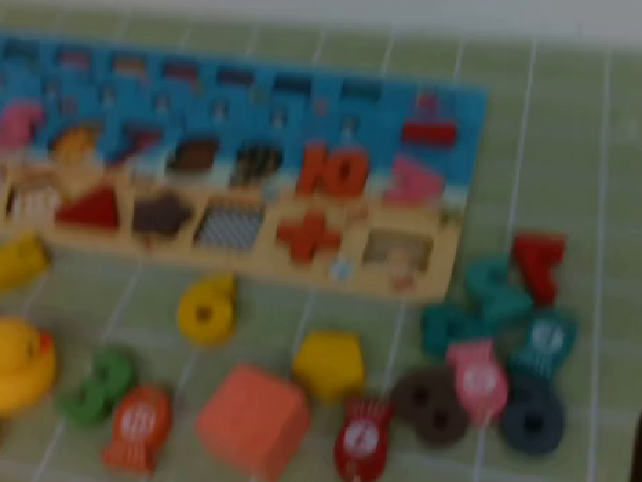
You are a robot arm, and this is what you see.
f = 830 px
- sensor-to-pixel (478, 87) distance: 554 millimeters.
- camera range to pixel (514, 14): 576 millimeters.
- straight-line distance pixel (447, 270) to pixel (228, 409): 151 millimeters.
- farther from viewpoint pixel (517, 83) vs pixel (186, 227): Pixel (517, 83).
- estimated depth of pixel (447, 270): 452 millimeters.
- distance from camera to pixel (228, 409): 366 millimeters.
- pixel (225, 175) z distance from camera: 507 millimeters.
